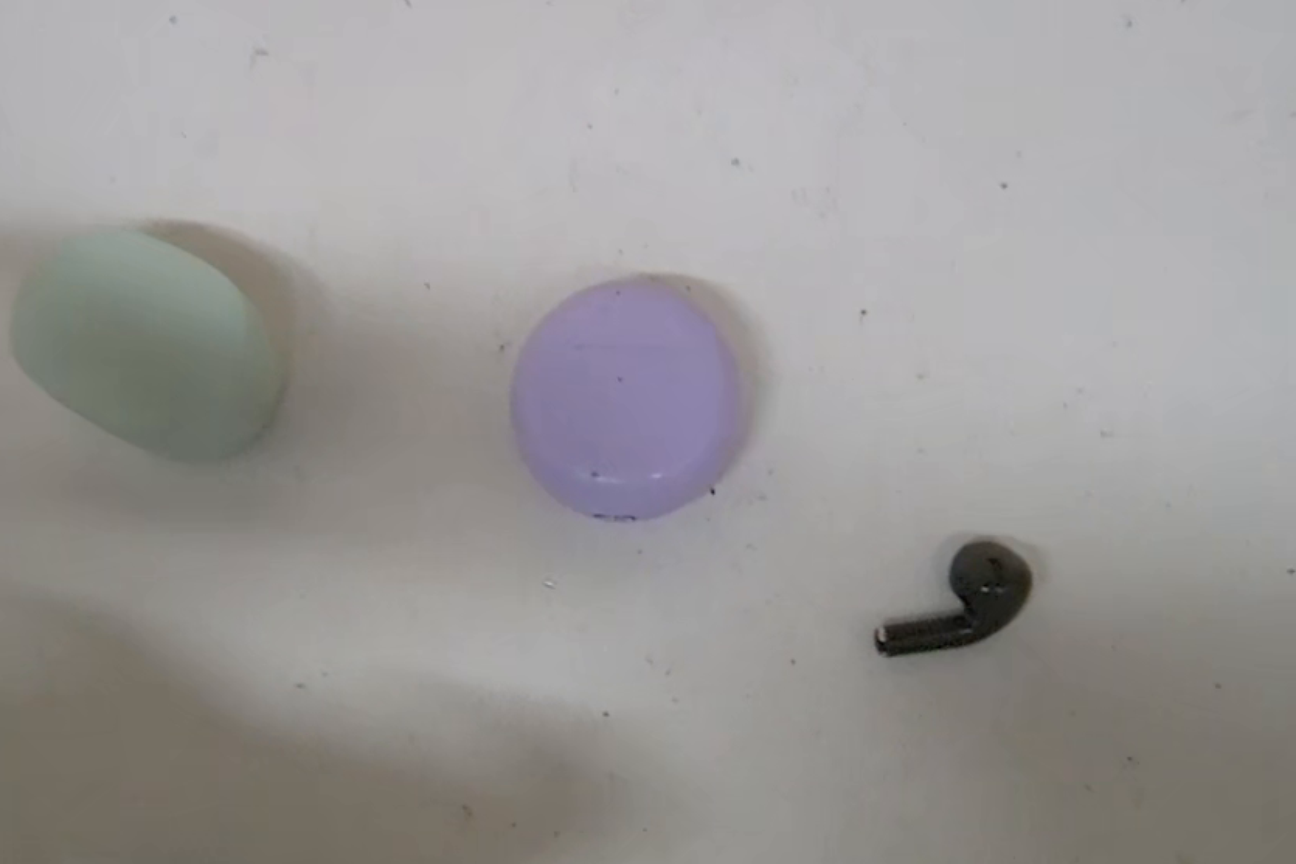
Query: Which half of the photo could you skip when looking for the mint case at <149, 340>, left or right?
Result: right
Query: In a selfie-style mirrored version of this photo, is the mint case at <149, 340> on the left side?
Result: no
